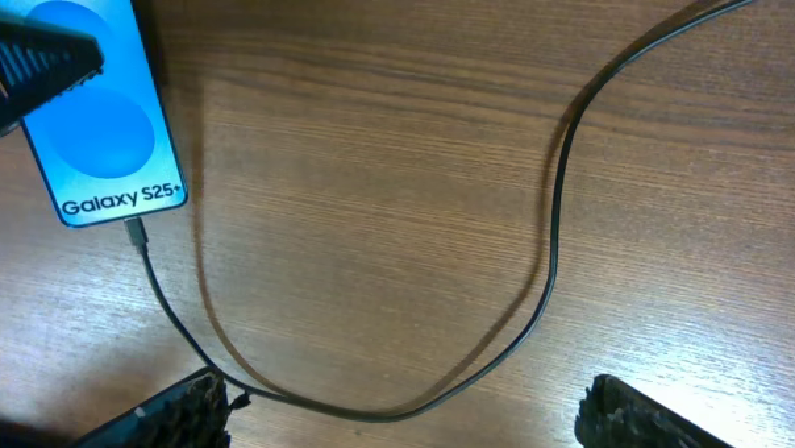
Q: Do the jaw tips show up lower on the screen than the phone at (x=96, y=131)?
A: yes
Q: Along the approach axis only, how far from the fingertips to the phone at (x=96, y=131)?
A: 0.199m
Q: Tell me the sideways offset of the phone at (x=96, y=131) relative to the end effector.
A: 0.201m left
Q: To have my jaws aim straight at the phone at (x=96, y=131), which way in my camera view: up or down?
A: up
